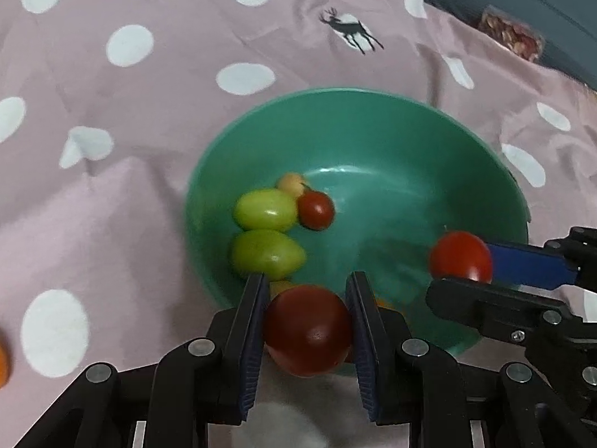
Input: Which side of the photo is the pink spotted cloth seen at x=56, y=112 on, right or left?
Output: left
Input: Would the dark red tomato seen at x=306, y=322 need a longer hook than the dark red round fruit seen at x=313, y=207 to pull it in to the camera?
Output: no
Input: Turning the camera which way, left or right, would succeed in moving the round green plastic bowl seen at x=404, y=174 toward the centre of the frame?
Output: right
